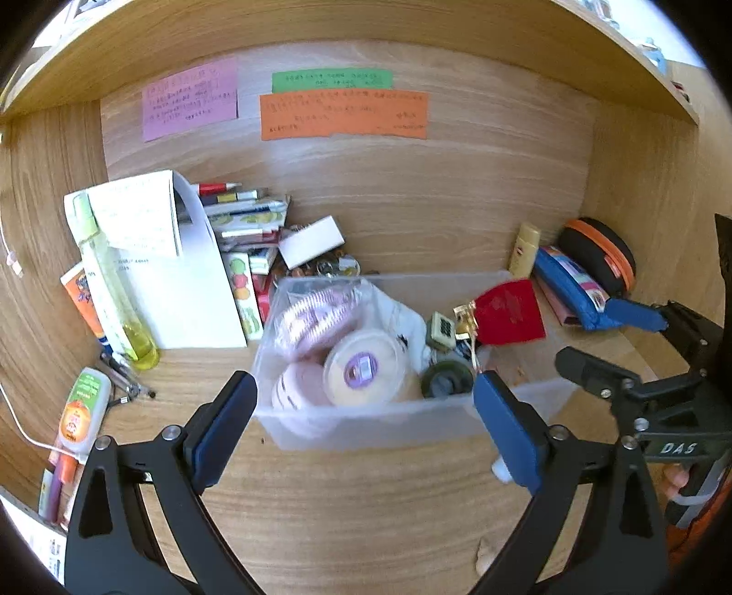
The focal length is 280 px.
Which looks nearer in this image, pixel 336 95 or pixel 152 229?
pixel 152 229

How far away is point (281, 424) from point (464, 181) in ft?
1.189

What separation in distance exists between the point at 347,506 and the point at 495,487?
0.119 meters

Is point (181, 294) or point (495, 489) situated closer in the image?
point (495, 489)

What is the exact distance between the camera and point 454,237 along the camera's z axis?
1.310 ft

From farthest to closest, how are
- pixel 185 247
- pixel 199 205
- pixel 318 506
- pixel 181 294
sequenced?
pixel 181 294, pixel 185 247, pixel 199 205, pixel 318 506

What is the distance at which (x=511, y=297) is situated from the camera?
0.826 feet

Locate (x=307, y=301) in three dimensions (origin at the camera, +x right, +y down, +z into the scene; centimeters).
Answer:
(-4.2, 0.4, 20.0)

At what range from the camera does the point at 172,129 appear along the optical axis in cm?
25.2

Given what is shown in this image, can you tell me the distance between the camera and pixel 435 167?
13.34 inches

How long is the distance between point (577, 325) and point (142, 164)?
662 mm

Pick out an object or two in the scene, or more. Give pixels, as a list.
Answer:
- glue bottle (85, 412)

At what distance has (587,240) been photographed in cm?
31.9

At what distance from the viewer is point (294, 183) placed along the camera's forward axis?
1.081 feet

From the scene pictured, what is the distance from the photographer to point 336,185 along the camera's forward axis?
1.112 ft

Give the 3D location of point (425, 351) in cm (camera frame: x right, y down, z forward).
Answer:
(5.4, 5.0, 25.0)

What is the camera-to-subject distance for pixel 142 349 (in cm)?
24.9

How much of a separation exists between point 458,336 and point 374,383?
10.7 cm
